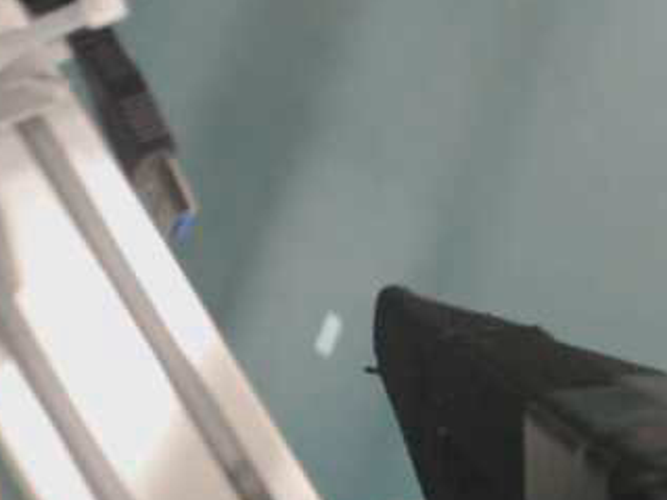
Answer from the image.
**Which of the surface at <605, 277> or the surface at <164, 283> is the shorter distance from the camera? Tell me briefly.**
The closer one is the surface at <164, 283>.

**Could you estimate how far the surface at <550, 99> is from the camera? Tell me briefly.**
Maybe 44 cm.

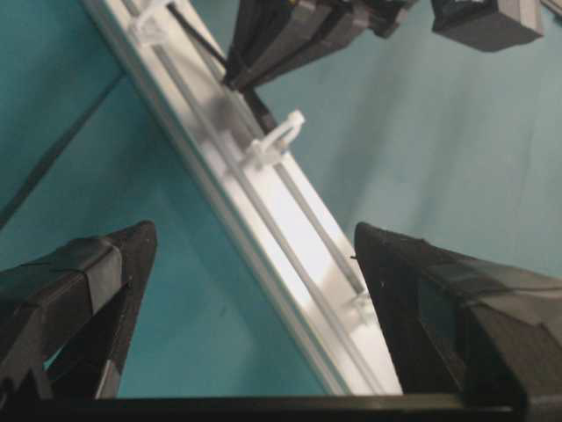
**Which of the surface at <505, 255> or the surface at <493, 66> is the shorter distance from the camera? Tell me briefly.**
The closer one is the surface at <505, 255>.

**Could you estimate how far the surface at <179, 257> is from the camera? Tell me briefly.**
Maybe 35 cm.

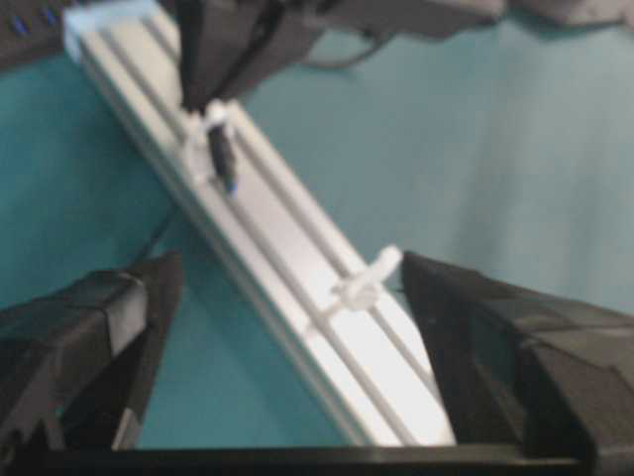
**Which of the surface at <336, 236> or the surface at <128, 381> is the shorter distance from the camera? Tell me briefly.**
The closer one is the surface at <128, 381>.

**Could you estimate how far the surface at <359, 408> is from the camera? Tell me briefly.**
Maybe 31 cm.

